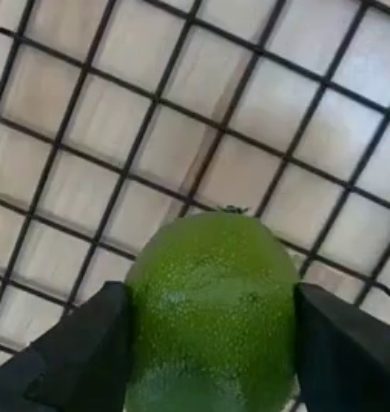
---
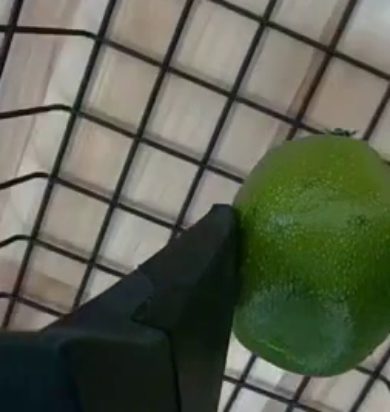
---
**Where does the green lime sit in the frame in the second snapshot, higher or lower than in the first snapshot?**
Higher.

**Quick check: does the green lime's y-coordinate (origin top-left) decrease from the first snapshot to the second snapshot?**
Yes.

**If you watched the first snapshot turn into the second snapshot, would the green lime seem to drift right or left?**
Right.

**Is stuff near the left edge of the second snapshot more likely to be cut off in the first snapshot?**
Yes.

